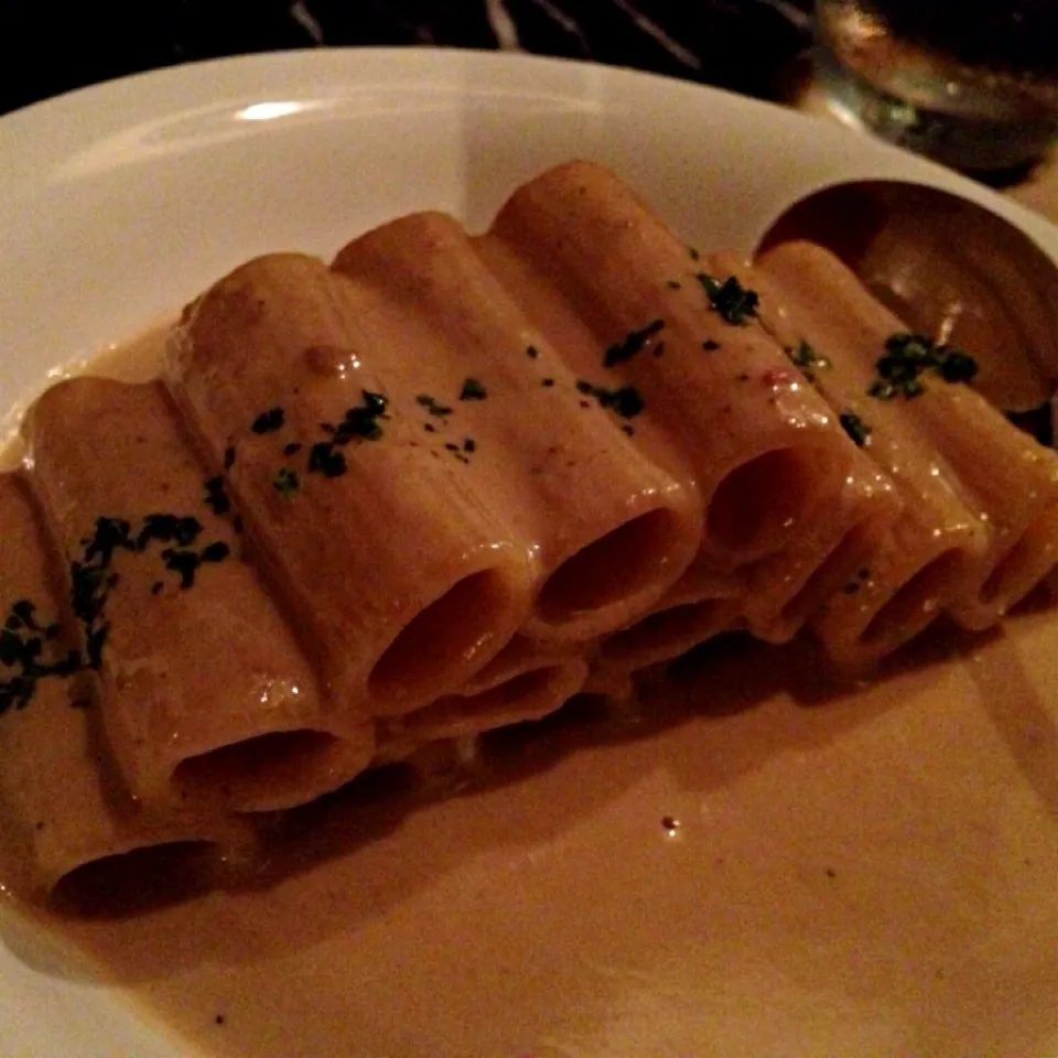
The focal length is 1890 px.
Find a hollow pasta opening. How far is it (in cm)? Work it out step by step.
Location: (261, 770)
Edge pixels: (175, 784), (338, 746)
Size in pixels = sqrt((338 - 175)^2 + (784 - 746)^2) = 167 px
True size ≈ 1.5 cm
Depth = focal length * true size / size in pixels = 1890 * 1.5 / 167 = 17.0 cm
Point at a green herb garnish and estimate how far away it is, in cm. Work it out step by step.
Location: (917, 365)
Edge pixels: (871, 384), (972, 357)
Size in pixels = sqrt((972 - 871)^2 + (384 - 357)^2) = 105 px
True size ≈ 1.1 cm
Depth = focal length * true size / size in pixels = 1890 * 1.1 / 105 = 19.8 cm
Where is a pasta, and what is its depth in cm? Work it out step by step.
Location: (367, 522)
Edge pixels: (235, 271), (456, 681)
Size in pixels = sqrt((456 - 235)^2 + (681 - 271)^2) = 466 px
True size ≈ 4.1 cm
Depth = focal length * true size / size in pixels = 1890 * 4.1 / 466 = 16.6 cm
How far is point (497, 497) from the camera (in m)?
0.168
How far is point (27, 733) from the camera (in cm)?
16.9
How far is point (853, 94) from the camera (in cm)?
26.3
